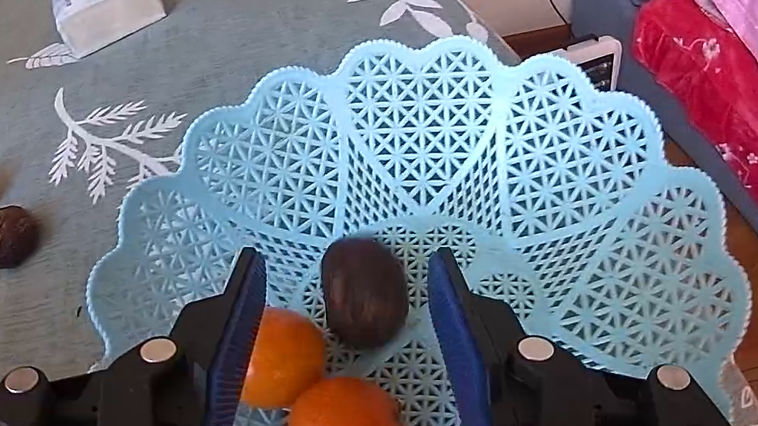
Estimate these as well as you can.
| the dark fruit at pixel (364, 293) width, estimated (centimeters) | 3.0 |
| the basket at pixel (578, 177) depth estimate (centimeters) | 17.4 |
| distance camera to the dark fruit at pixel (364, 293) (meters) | 0.156 |
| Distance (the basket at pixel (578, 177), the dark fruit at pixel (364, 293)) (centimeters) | 9.7 |
